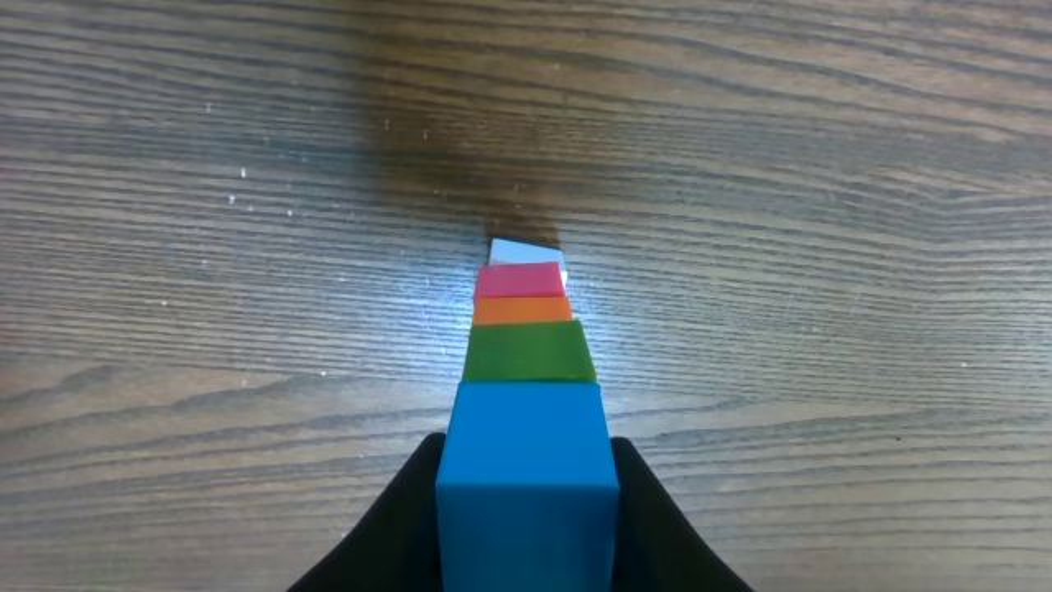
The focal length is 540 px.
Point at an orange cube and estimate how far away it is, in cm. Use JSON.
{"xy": [498, 311], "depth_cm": 13.4}
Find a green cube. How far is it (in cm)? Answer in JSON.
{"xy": [516, 352], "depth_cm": 11.6}
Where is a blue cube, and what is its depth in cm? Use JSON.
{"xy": [528, 487], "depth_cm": 8.1}
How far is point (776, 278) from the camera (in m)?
0.205
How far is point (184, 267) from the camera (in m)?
0.198
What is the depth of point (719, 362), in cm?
21.7
